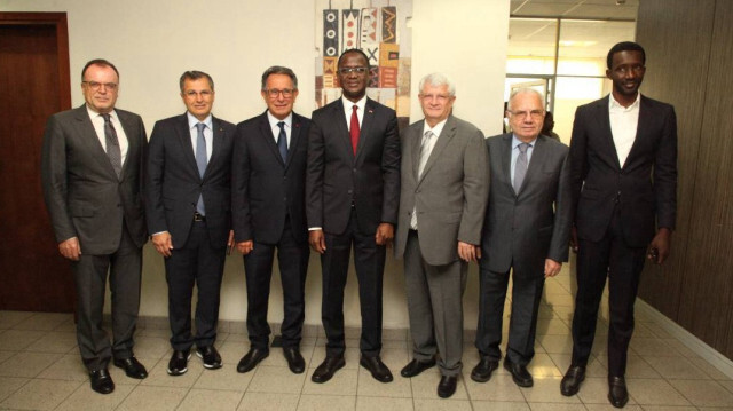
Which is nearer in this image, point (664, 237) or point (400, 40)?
point (664, 237)

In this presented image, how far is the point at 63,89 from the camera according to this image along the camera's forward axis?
137 inches

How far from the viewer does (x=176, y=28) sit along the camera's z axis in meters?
3.38

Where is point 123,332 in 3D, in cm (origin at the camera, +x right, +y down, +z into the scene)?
(-149, 78, 299)

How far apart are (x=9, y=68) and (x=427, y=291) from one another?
3547 millimetres

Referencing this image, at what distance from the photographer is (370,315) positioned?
9.80ft

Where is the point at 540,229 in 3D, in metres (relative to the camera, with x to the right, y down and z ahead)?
(0.96, 0.13, 2.70)

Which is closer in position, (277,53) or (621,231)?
(621,231)

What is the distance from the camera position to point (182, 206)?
2.87 m

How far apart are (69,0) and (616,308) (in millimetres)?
4076

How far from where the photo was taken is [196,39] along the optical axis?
11.1 ft

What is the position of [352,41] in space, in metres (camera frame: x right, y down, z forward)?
(-0.10, -1.10, 3.28)

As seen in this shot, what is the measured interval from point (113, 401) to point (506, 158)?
2.55 meters

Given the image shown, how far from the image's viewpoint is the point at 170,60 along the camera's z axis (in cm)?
340

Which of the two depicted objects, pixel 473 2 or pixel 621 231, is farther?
pixel 473 2

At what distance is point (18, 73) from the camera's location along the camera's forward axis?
12.2 ft

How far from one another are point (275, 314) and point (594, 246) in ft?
7.29

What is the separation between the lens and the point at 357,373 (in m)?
3.02

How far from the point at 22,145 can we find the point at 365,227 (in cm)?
291

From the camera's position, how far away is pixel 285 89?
112 inches

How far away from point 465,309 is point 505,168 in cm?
124
